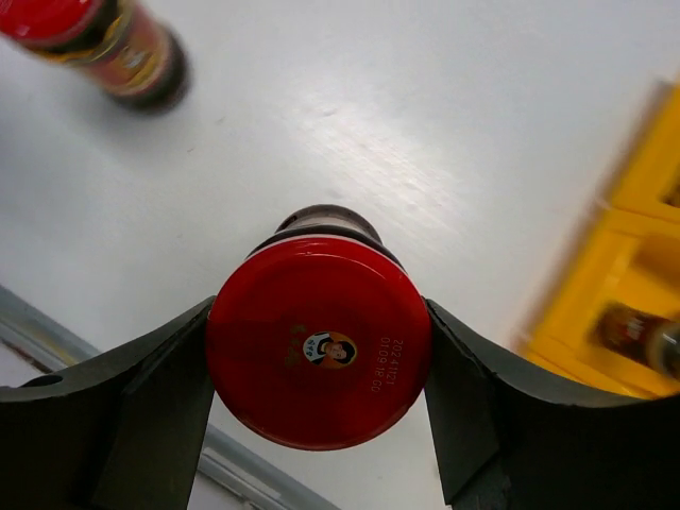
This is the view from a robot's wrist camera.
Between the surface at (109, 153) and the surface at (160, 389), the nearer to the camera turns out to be the surface at (160, 389).
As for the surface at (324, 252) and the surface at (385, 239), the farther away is the surface at (385, 239).
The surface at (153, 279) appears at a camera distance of 0.324 m.
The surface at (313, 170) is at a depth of 0.321 m.
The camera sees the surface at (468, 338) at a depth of 0.105 m.
